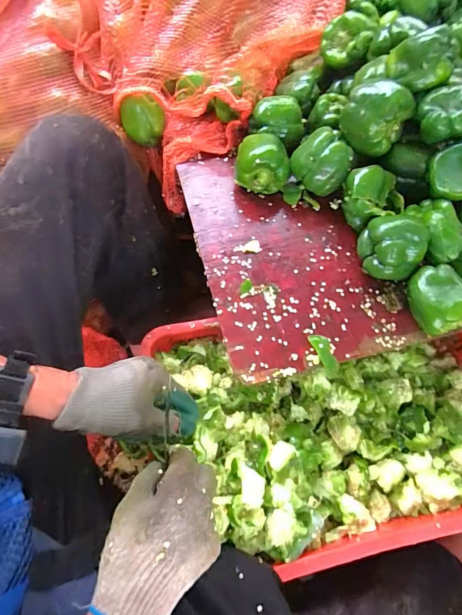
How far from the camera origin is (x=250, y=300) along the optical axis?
0.512 metres

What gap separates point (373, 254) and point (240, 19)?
464mm

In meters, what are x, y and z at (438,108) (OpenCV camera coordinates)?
(0.265, -0.255, 0.485)

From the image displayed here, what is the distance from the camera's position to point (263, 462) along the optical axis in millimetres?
470

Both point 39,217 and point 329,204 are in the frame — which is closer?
point 39,217

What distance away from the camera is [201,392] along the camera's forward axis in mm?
549

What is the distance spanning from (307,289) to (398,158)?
234mm

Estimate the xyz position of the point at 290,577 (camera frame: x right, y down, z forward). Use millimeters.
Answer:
(69, 317, 446)

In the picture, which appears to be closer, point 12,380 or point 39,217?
point 12,380

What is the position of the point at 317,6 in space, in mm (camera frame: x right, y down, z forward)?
(146, -511, 645)

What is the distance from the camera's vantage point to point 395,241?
47.9 cm

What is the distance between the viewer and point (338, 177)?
54.0cm

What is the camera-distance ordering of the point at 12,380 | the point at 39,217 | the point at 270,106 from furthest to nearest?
1. the point at 270,106
2. the point at 39,217
3. the point at 12,380

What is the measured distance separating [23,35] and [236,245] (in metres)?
0.445

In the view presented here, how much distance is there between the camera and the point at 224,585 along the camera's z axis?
1.338ft

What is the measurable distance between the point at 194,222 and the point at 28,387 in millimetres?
317

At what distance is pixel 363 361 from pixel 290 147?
1.175ft

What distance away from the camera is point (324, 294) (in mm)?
521

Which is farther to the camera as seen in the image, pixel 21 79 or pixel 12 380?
pixel 21 79

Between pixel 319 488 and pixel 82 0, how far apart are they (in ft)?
2.756

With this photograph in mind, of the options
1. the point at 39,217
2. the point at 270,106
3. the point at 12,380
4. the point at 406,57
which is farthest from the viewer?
the point at 270,106

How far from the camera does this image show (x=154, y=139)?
63.3 centimetres

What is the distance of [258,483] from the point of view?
462mm
